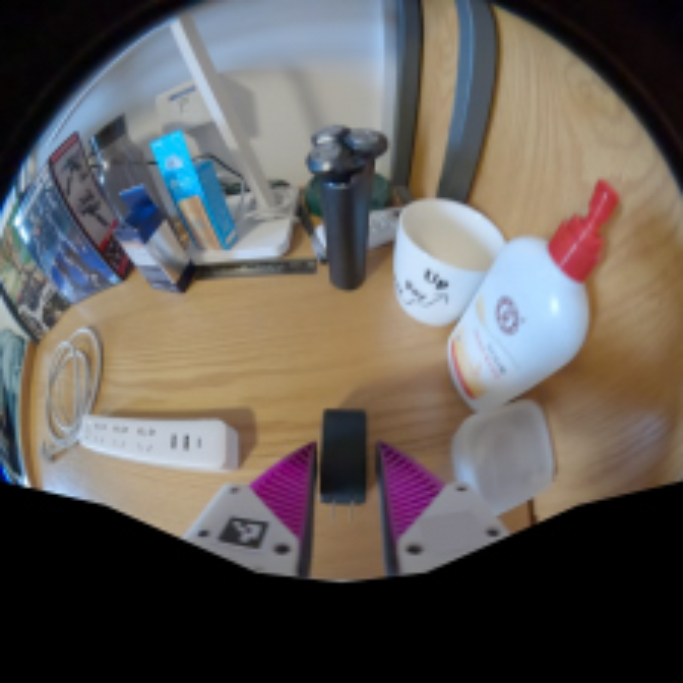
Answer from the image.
> what is distance of the spot at column 242, row 434 to the camera
(in centimetres)
21.1
> Of the two, the spot at column 394, row 208 and the spot at column 352, row 132, which is closest to the camera?
spot at column 352, row 132
> How much depth separates the spot at column 163, row 288 from the spot at column 410, row 184 in centimetres?
10.5
> Depth of the spot at column 242, row 400 from the viewer in centimetres?
22.5
> What's the camera depth reading for the spot at column 260, row 214 in centimetres?
28.8
> How far is the spot at column 242, row 434 from the spot at column 352, row 132 in centimetres?
25.3
